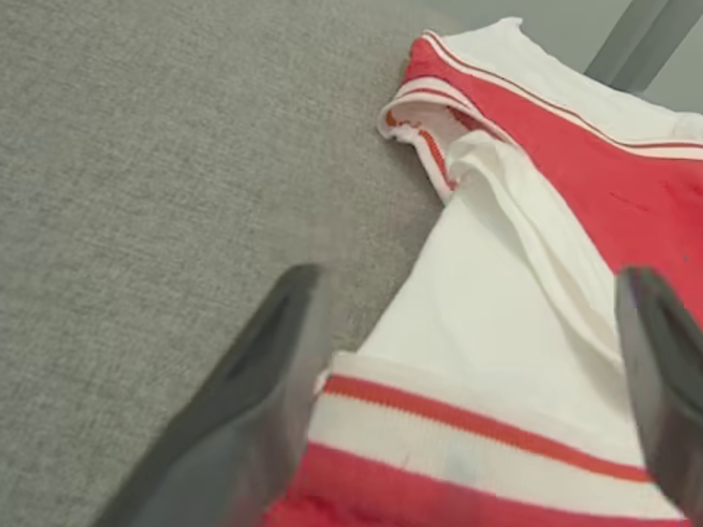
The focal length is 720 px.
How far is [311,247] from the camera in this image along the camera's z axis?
18.8 cm

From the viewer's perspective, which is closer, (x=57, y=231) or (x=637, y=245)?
(x=57, y=231)

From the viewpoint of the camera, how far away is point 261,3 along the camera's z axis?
0.265 m

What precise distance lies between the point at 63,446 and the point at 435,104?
0.147 meters

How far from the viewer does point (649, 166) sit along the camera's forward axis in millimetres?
266

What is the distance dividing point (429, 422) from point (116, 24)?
15.3 cm

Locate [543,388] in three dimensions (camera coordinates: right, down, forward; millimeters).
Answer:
(46, 30, 167)

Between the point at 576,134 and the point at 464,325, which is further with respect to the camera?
the point at 576,134

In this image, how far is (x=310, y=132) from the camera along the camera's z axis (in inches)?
8.68

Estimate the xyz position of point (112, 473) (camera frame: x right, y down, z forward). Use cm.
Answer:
(-4.2, 3.8, 13.5)

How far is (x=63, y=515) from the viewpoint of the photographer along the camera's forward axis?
0.128 meters

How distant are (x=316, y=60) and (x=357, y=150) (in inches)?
1.83

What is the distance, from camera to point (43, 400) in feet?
0.459

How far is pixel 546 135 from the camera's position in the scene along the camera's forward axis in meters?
0.251

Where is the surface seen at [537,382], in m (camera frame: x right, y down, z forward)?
(0.045, 0.028, 0.168)

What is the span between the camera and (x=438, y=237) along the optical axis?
19.5 centimetres

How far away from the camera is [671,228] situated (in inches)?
9.61

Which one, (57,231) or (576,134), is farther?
(576,134)

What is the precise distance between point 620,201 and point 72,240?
17.1 cm

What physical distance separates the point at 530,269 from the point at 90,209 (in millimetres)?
111

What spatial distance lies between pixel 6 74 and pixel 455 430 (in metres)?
0.143
